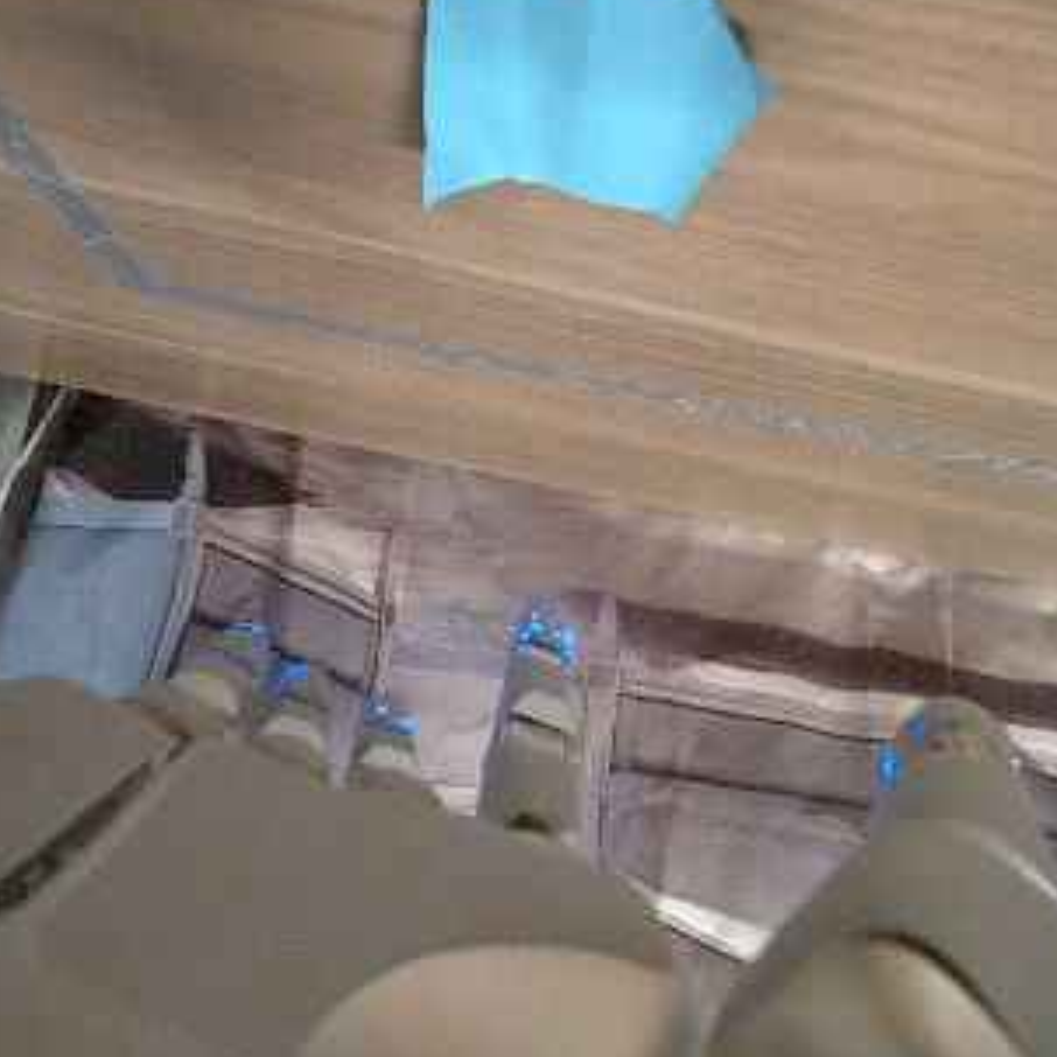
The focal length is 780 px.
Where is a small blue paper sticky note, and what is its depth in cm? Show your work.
Pixel: (596, 89)
Opposite edges: (426, 72), (765, 96)
Size in the image = sqrt((765 - 426)**2 + (96 - 72)**2) = 340 px
True size ~ 7.5 cm
Distance from the camera = focal length * true size / size in the image = 780 * 7.5 / 340 = 17.2 cm
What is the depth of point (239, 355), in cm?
44.1
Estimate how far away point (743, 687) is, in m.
0.582
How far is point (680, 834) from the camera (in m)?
0.566
